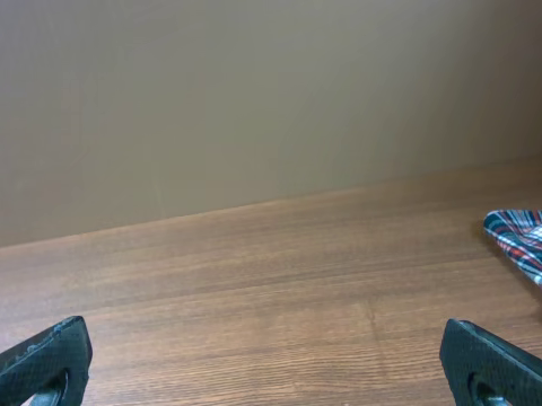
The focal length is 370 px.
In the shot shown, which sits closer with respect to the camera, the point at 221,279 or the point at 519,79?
the point at 221,279

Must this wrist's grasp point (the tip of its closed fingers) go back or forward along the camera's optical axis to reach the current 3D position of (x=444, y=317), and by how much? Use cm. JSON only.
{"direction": "forward", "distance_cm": 23.9}

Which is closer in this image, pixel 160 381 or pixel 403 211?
pixel 160 381

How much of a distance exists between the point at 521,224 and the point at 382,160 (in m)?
0.235

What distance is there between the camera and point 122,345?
0.380 metres

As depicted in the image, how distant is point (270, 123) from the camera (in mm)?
572

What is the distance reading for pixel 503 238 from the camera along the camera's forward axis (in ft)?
1.282

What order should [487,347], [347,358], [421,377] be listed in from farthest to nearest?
[347,358]
[421,377]
[487,347]

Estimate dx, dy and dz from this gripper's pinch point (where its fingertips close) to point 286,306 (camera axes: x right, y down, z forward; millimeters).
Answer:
(16, 75, 293)

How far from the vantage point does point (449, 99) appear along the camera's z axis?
0.558m

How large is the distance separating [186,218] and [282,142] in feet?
0.692

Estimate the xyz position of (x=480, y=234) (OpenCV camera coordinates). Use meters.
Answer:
(0.253, 0.038, 0.438)

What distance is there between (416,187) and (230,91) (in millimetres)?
325

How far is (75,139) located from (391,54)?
0.502m

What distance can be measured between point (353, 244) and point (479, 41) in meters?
0.350

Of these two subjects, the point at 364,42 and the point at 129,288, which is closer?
the point at 129,288

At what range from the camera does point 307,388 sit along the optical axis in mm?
294

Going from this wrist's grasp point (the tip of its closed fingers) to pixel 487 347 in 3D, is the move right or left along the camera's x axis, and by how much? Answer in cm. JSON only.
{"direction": "right", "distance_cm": 4.5}

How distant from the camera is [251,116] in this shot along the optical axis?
56.6cm

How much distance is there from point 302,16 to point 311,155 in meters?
0.204

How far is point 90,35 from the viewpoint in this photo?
1.681 ft

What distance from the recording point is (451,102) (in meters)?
0.560

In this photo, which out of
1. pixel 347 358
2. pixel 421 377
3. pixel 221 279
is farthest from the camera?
pixel 221 279

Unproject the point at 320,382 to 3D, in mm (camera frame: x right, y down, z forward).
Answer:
(40, 147, 297)

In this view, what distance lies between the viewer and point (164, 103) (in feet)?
1.825

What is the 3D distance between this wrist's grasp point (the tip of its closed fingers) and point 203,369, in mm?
271

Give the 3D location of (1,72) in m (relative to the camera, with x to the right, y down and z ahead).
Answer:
(-0.395, -0.191, 0.535)
